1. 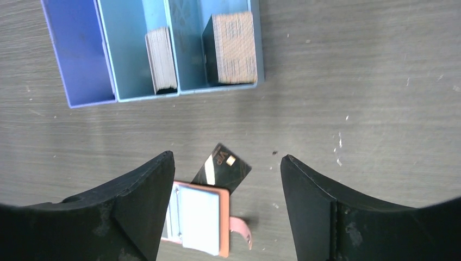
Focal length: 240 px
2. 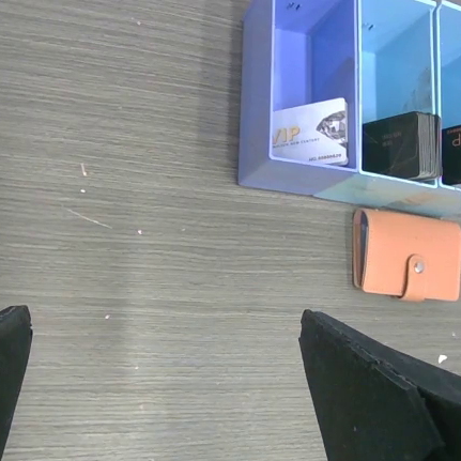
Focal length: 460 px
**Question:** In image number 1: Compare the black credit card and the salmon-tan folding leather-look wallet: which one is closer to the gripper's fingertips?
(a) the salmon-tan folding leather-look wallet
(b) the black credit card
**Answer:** b

